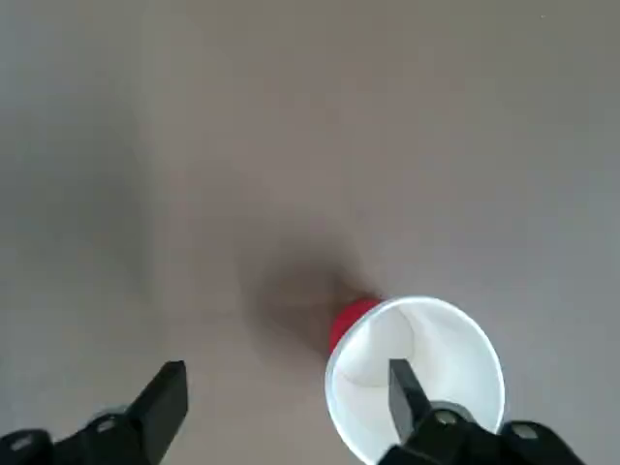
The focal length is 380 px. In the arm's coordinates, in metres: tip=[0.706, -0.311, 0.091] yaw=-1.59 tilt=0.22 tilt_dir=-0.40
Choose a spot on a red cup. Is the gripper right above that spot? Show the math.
Red cup: pixel (455, 356)
Going straight down, the gripper lands at: (288, 334)
Gap right in the picture ≈ 0.086 m
Gap up in the picture ≈ -0.006 m
Picture right, in the arm's axes = (cos(yaw), sin(yaw)) = (cos(-1.59), sin(-1.59)) = (-0.019, -1.000)
Picture up, in the arm's axes = (-sin(yaw), cos(yaw)) = (1.000, -0.019)
Move = gap right × picture right + gap up × picture up = 0.086 × (-0.019, -1.000) + (-0.006) × (1.000, -0.019) = (-0.008, -0.086) m
New position = tip + move = (0.706, -0.311) + (-0.008, -0.086) = (0.698, -0.397) m
Distance to move = √((-0.008)² + (-0.086)²) = 0.086 m
Lined up (within 0.02 m)? 0.086 ≥ 0.02, so no
